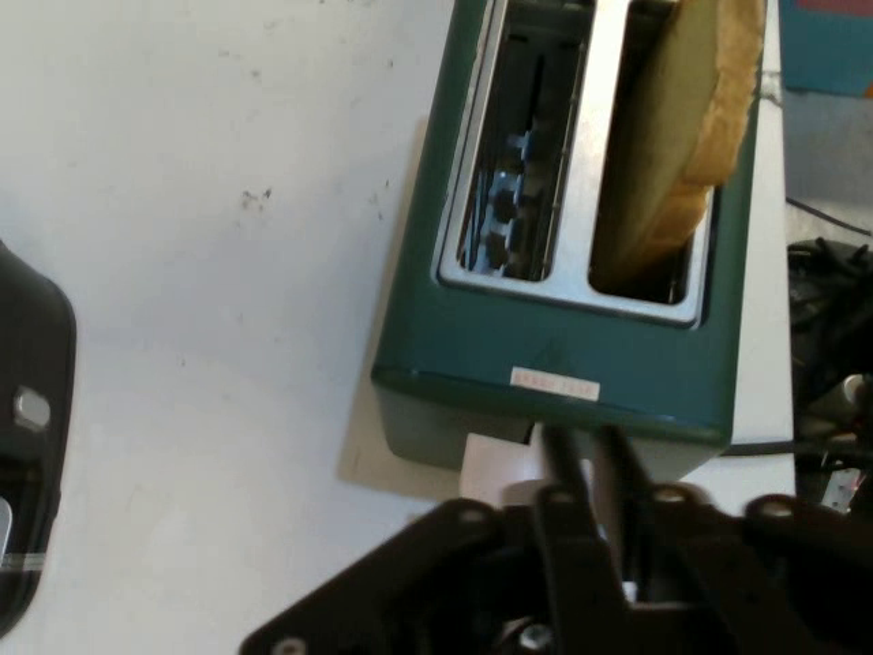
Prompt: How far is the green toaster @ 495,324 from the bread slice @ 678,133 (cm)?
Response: 9.0 cm

